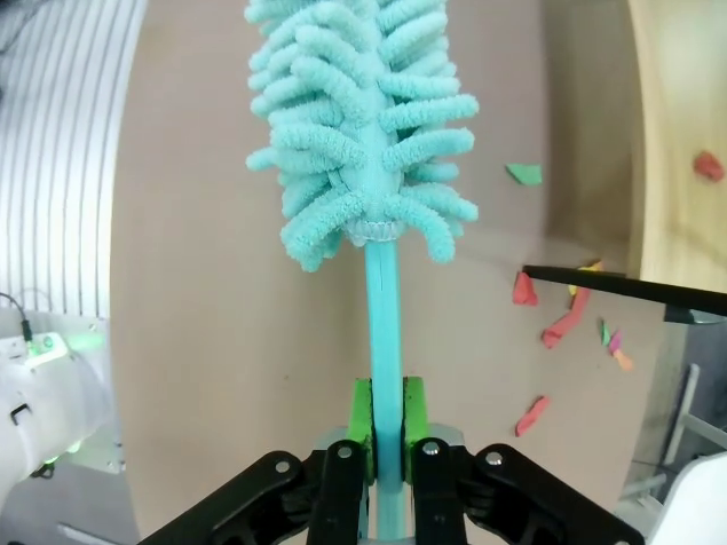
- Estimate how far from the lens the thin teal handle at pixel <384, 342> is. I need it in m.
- approximately 0.118 m
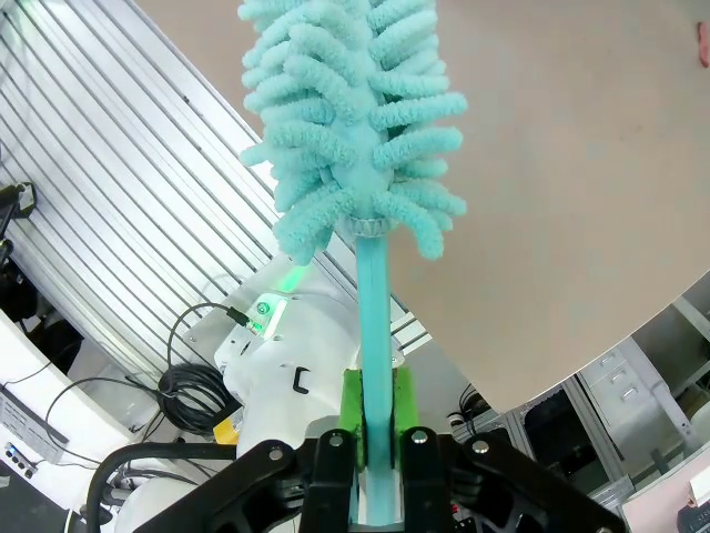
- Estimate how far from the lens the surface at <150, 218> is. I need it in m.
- approximately 0.487 m
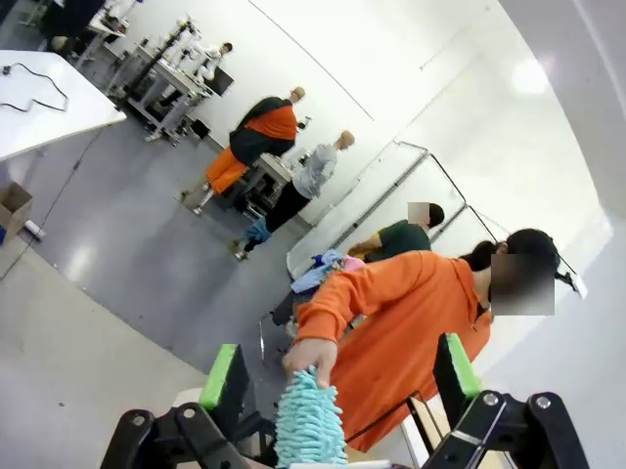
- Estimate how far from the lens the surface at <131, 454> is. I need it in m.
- approximately 0.074 m
